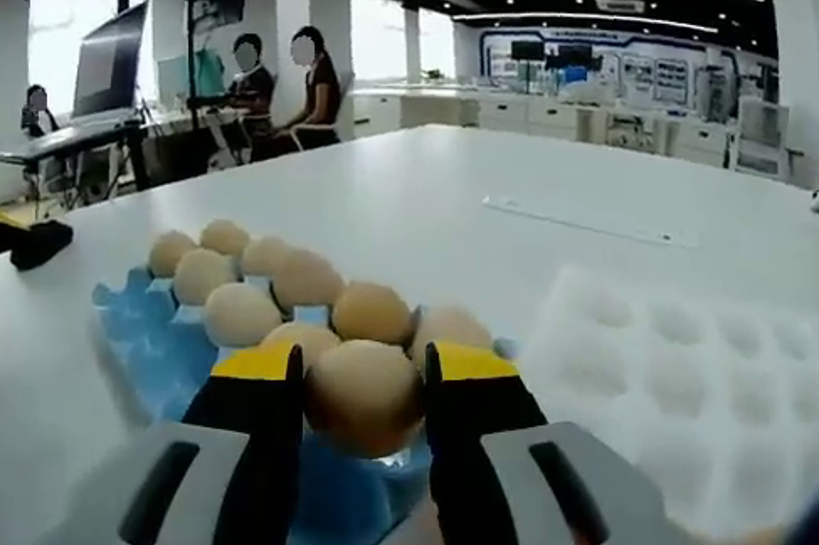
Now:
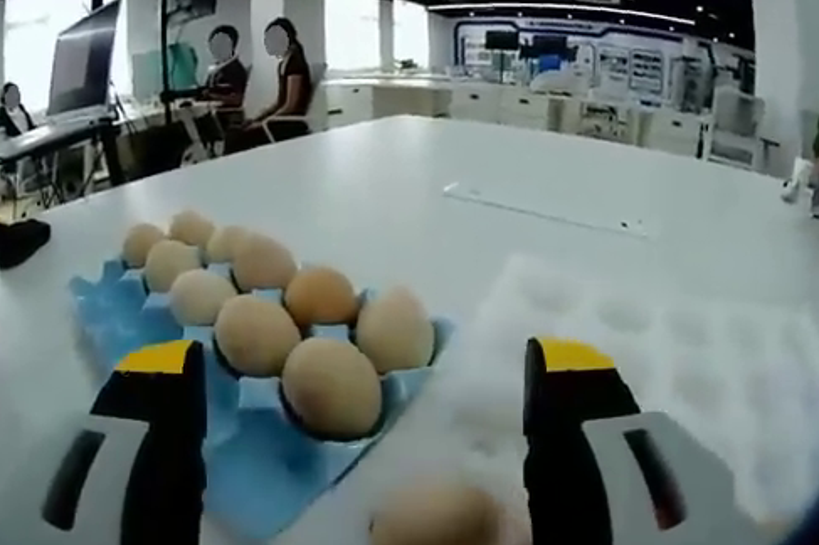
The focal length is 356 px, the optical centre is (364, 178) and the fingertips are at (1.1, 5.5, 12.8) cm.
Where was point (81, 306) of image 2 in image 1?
[104, 317]
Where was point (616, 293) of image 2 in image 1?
[666, 305]
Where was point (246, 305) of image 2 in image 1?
[291, 325]
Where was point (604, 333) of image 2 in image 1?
[659, 347]
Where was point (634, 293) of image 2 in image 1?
[683, 305]
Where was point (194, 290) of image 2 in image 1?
[230, 305]
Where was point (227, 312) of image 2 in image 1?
[270, 332]
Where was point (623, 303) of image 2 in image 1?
[674, 315]
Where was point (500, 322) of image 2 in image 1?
[557, 339]
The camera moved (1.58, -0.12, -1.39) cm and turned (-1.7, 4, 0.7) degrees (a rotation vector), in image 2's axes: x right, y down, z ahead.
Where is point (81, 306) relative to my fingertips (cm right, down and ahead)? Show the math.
In image 1: (104, 317)
Lens distortion: too large to triangulate
Estimated depth ≈ 17.1 cm
Right of the camera ≈ -19.0 cm
Down from the camera ≈ 8.6 cm
Offset = (right, down, depth) - fingertips = (-19.0, 8.6, 17.1) - (1.1, 5.5, 12.8) = (-20.1, 3.1, 4.3) cm
Would the fingertips close on that exact spot? no
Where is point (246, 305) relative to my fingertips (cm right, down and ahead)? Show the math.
In image 1: (291, 325)
Lens distortion: too large to triangulate
Estimated depth ≈ 15.7 cm
Right of the camera ≈ -5.7 cm
Down from the camera ≈ 6.1 cm
Offset = (right, down, depth) - fingertips = (-5.7, 6.1, 15.7) - (1.1, 5.5, 12.8) = (-6.8, 0.6, 2.9) cm
Would the fingertips close on that exact spot? no
